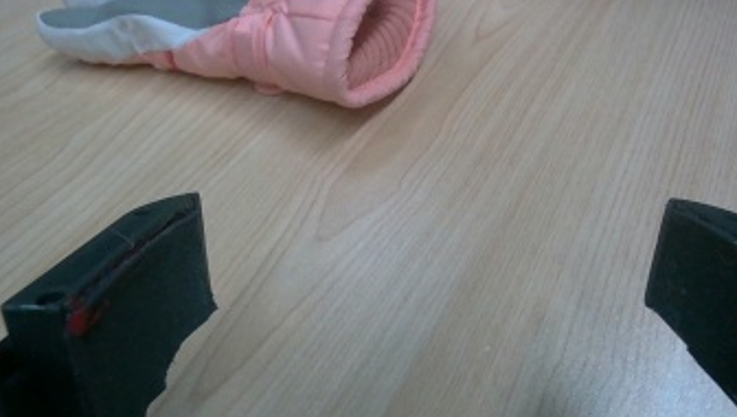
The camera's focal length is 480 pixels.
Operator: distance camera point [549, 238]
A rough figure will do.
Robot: 15 cm
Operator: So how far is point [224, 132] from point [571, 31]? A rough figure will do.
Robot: 17 cm
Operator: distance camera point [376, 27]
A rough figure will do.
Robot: 20 cm
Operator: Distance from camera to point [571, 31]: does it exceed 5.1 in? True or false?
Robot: true
